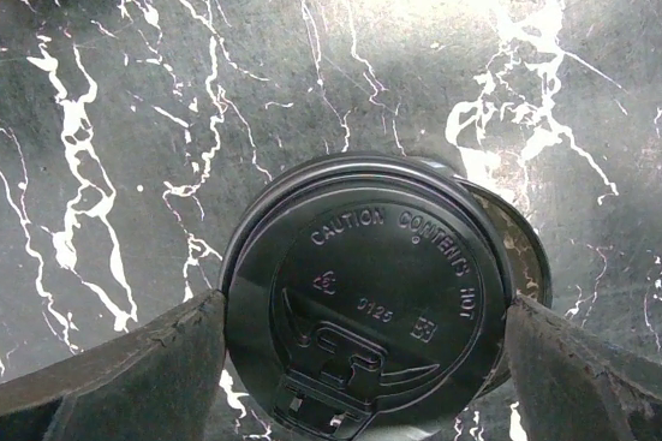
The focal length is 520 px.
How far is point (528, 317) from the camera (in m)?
0.13
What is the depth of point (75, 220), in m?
0.27
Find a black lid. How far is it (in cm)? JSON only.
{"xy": [367, 285], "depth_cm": 13.4}
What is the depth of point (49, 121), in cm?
25.0
